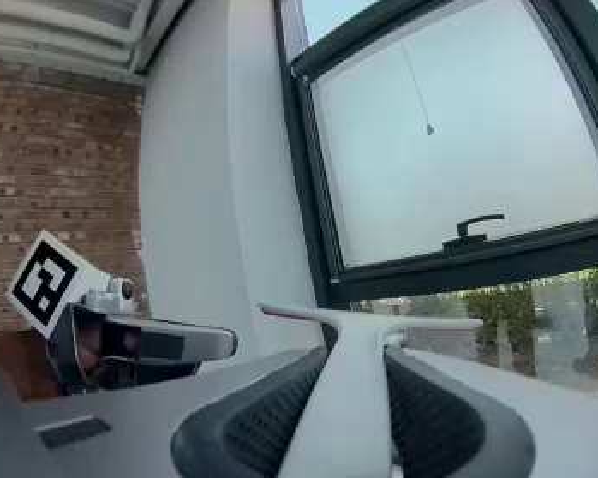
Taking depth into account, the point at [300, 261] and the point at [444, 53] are 792mm apart.
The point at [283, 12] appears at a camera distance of 936mm.
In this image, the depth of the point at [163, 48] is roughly 1329mm.
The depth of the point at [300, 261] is 833mm.
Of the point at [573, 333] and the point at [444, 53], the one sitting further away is the point at [444, 53].
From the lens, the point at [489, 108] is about 513mm away.
